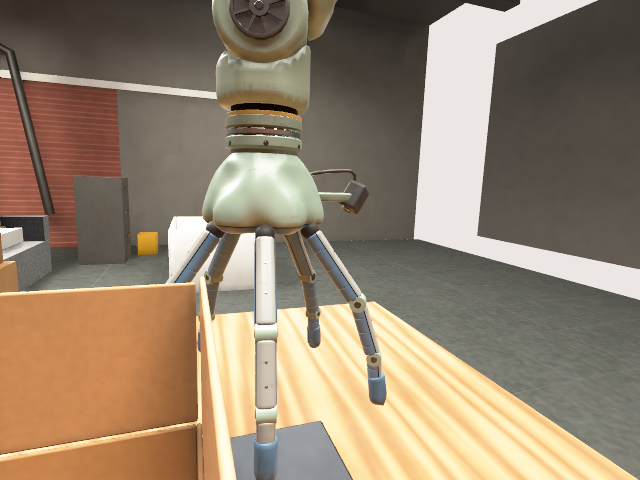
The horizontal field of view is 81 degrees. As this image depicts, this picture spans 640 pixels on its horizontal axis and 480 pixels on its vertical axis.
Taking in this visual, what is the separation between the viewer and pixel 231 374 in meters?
0.56

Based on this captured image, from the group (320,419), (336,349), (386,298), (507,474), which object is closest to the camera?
(507,474)

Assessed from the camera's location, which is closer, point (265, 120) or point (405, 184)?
point (265, 120)

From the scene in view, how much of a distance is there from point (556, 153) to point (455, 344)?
17.966 ft

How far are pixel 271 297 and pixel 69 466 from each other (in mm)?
139

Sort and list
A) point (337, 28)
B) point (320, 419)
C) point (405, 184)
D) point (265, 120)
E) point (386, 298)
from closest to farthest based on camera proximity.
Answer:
point (265, 120), point (320, 419), point (386, 298), point (337, 28), point (405, 184)

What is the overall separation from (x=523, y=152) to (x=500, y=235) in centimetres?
168.3

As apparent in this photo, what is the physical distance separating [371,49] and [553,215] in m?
4.33

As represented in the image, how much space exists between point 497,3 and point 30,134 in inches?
256.42

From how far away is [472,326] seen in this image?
2941 millimetres

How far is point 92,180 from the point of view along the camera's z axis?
14.334ft

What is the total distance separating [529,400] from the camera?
6.377 ft

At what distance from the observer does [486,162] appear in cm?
799.7

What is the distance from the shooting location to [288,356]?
2.063 ft

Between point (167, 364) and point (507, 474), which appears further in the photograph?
point (507, 474)

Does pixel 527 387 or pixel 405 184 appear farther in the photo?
pixel 405 184

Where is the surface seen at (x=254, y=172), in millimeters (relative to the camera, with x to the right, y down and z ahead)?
(-46, -48, 264)

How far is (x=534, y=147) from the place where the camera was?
688.1 cm

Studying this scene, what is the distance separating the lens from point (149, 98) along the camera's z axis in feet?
18.26

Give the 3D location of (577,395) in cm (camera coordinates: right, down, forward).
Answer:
(138.6, 83.7, 200.6)

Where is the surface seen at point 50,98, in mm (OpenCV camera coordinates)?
(-3737, -1962, 5167)

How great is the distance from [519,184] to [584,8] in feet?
9.63

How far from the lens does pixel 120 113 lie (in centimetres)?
547.4
